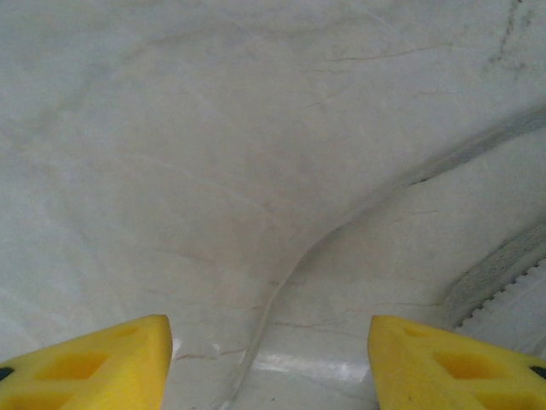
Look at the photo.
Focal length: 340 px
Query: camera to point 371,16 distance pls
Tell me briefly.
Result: Roughly 0.114 meters from the viewpoint.
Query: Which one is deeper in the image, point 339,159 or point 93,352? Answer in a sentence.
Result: It's point 339,159.
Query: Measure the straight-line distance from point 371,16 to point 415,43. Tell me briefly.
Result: Looks like 0.017 meters.
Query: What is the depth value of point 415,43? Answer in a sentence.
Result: It's about 0.115 meters away.
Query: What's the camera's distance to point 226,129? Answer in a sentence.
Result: The depth is 0.120 meters.
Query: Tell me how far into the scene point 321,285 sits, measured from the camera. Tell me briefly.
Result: Depth: 0.125 meters.
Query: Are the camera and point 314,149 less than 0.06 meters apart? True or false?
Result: false
